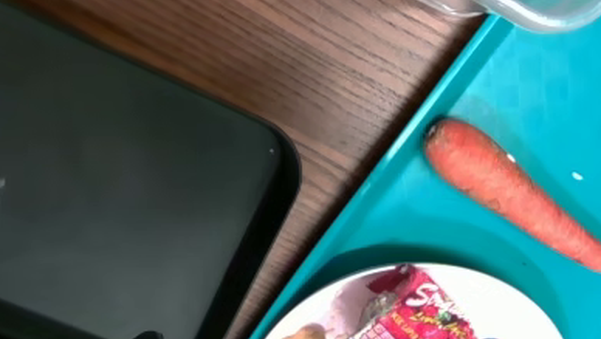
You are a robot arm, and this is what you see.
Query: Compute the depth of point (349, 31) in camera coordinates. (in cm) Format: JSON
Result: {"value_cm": 24.2}
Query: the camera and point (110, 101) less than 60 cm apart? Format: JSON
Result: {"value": true}
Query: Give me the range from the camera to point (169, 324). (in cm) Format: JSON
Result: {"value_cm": 27.8}
